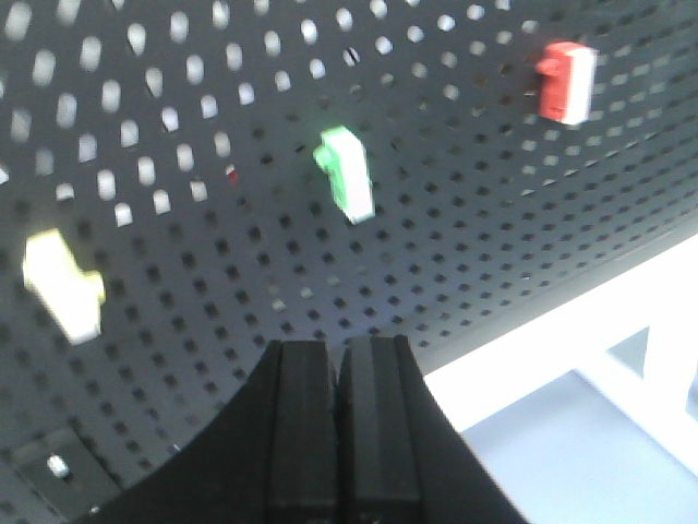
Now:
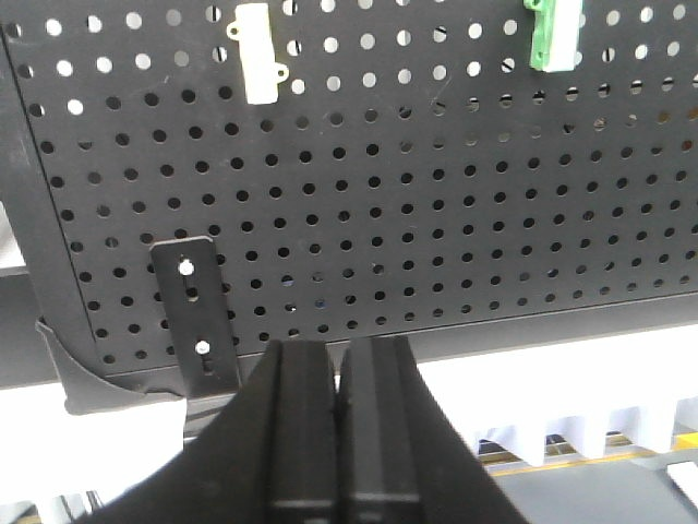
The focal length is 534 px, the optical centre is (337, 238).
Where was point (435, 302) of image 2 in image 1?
hidden
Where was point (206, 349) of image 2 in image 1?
hidden
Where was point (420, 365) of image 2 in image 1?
hidden
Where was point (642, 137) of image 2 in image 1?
[443, 221]
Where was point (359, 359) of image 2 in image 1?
on the gripper
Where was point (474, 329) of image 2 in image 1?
hidden
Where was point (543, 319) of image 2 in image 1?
hidden
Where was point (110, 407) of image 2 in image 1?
out of view
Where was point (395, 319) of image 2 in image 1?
hidden
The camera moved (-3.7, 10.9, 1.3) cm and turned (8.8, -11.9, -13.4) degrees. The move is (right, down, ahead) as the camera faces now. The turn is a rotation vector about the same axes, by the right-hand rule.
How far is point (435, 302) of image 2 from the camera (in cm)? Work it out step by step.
Same point in image 1: hidden, so can't triangulate
Depth by eye ≈ 29.2 cm
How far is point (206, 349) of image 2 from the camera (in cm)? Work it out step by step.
Same point in image 1: hidden, so can't triangulate
Depth by eye ≈ 28.0 cm
